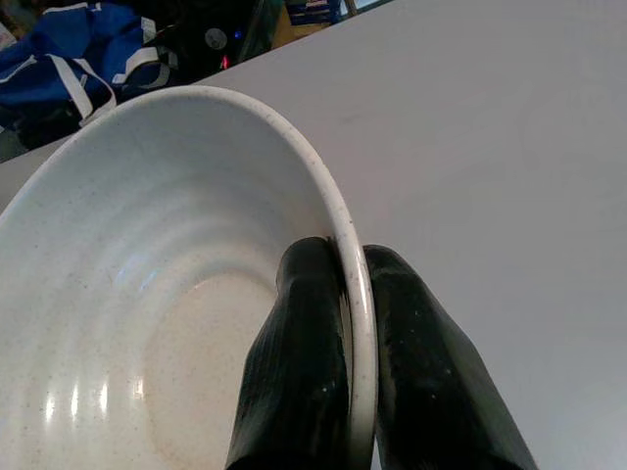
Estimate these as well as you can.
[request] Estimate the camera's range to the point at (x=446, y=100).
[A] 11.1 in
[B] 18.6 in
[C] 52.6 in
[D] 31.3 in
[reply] A
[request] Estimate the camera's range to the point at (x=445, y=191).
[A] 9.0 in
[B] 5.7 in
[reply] A
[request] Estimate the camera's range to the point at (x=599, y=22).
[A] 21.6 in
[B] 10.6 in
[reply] B
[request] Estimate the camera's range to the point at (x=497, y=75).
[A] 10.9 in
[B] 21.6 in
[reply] A
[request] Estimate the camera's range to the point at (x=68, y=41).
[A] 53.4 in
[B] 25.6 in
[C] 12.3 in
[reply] B
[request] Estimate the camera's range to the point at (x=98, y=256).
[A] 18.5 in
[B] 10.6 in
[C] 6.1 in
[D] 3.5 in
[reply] C
